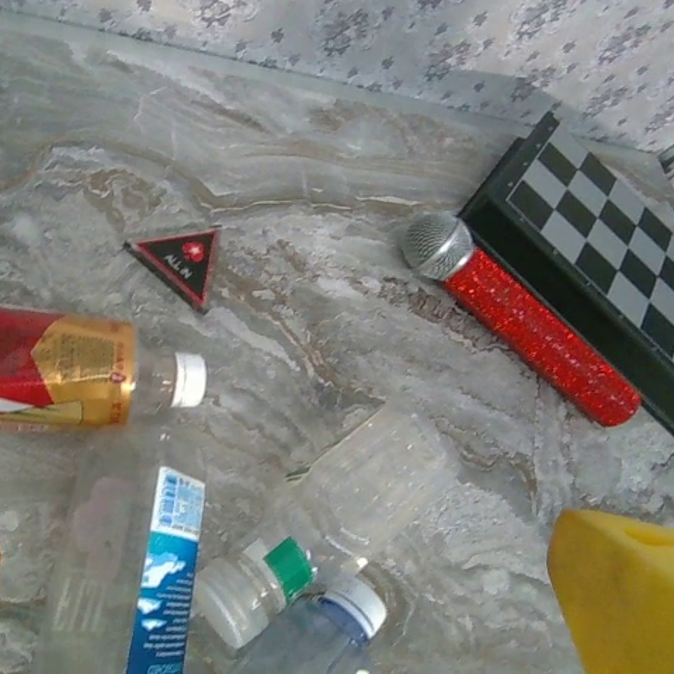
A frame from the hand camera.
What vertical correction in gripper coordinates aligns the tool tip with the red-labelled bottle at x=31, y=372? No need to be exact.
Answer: Down: 5 centimeters
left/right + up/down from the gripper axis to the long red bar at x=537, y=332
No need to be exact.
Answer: Right: 21 centimeters / down: 11 centimeters
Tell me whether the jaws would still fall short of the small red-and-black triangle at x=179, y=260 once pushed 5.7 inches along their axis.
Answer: Yes
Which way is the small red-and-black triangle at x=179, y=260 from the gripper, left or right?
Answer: Left
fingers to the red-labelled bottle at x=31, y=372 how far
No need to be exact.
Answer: 19 centimeters
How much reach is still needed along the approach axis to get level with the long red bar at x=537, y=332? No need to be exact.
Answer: 32 centimeters
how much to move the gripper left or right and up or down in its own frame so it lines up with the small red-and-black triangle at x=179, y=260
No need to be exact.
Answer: Left: 6 centimeters / down: 4 centimeters
